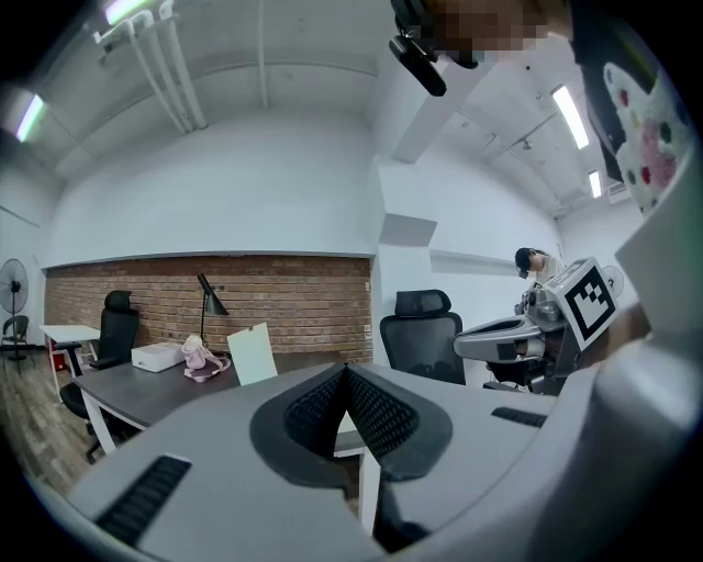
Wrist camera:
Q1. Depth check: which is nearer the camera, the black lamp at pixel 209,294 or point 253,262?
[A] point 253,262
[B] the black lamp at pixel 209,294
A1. B

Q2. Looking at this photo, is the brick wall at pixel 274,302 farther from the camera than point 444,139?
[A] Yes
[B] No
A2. B

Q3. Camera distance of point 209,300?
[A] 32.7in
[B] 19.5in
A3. A

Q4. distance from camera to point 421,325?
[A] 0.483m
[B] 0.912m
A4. B

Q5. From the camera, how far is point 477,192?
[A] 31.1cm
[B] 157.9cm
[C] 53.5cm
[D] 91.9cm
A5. B

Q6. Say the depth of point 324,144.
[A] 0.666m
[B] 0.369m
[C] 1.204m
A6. C

